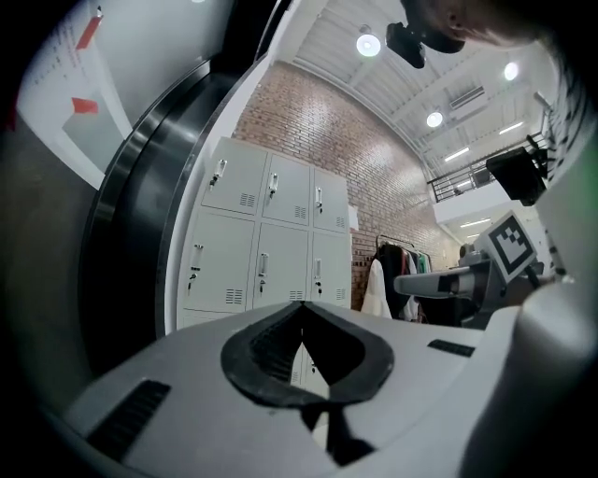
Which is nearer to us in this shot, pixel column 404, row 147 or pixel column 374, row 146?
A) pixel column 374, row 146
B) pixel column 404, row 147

A

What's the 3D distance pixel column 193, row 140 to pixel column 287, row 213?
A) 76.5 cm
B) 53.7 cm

B

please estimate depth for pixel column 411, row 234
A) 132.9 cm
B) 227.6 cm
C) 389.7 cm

B

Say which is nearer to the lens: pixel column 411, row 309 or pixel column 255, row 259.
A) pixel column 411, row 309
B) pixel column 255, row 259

B

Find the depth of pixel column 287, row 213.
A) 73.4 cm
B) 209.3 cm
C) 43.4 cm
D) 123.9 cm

A

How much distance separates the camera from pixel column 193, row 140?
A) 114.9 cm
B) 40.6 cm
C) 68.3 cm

B

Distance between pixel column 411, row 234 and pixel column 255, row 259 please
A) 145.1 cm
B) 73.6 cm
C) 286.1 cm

C

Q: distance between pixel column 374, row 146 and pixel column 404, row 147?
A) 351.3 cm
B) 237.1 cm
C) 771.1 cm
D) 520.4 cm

B

